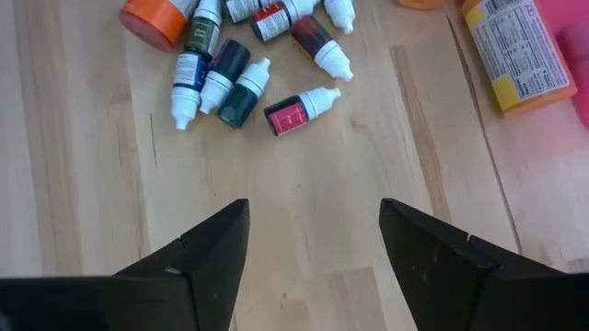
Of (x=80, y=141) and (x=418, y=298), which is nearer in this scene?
(x=418, y=298)

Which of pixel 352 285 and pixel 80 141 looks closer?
pixel 352 285

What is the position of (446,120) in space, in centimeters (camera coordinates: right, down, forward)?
(9.8, -2.8, 19.0)

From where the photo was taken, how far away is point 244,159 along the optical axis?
19.3 cm

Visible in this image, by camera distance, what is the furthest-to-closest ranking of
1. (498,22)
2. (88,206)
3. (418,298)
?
(88,206)
(498,22)
(418,298)

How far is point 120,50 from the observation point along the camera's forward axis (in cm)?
20.7

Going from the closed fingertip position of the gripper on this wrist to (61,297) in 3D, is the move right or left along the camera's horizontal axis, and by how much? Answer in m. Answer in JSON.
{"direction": "left", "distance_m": 0.038}

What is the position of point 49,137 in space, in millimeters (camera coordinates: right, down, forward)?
(-165, -18, 200)

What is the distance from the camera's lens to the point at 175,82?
18.5cm

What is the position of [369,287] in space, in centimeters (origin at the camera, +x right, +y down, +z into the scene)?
(4.5, 7.3, 17.8)

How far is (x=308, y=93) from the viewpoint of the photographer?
0.598ft

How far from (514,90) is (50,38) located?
0.995 ft

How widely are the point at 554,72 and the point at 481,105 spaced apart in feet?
0.130

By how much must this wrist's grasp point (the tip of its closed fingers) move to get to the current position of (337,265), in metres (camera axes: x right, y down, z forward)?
(0.016, 0.042, 0.072)

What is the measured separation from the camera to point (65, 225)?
0.628ft

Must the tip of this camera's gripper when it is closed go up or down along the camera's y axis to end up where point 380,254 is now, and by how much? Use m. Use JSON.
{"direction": "down", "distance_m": 0.036}

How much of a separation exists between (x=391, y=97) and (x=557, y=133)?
0.344 feet

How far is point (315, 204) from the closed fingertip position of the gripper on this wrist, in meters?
0.078

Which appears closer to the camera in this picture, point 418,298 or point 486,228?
point 418,298

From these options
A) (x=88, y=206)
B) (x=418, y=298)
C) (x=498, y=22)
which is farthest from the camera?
(x=88, y=206)

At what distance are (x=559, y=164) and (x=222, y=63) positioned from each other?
0.217m

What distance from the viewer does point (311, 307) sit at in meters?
0.178

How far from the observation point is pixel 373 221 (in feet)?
0.603

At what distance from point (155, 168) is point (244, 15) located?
0.115m

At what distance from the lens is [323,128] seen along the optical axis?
19.3 centimetres

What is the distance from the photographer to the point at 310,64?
0.651 ft

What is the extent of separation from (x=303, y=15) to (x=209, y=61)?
0.222 ft
